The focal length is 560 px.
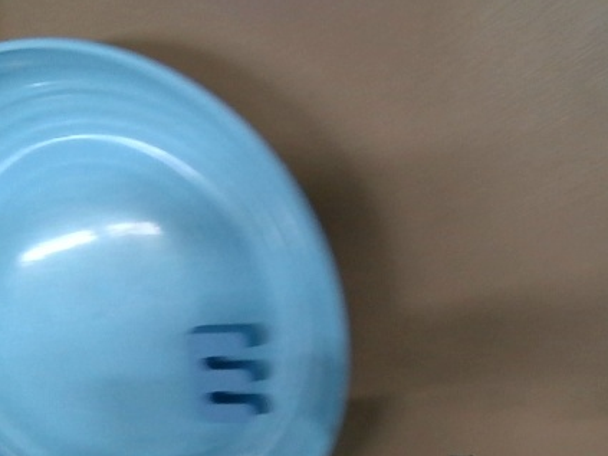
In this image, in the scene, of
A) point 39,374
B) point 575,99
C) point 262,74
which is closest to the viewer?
point 575,99

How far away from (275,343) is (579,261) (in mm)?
106

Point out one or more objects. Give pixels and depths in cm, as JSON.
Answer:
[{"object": "blue letter", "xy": [232, 366], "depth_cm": 20.2}]

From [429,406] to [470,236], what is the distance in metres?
0.063

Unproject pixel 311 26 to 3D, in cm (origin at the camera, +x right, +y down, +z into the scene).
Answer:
(0.2, -6.5, 18.5)

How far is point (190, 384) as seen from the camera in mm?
209

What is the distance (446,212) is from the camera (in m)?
0.183

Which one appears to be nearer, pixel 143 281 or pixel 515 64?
pixel 515 64

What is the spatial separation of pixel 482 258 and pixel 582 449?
76mm

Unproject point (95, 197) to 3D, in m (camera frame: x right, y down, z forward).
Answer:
(-0.076, -0.011, 0.207)

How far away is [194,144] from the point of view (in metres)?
0.190

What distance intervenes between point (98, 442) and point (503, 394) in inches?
6.31

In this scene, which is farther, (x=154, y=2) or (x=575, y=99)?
(x=154, y=2)

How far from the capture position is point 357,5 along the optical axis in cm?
18.1

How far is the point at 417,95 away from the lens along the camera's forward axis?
18.0cm

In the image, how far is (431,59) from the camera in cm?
17.8

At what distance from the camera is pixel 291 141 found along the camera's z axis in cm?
19.1

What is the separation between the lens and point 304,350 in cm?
19.4
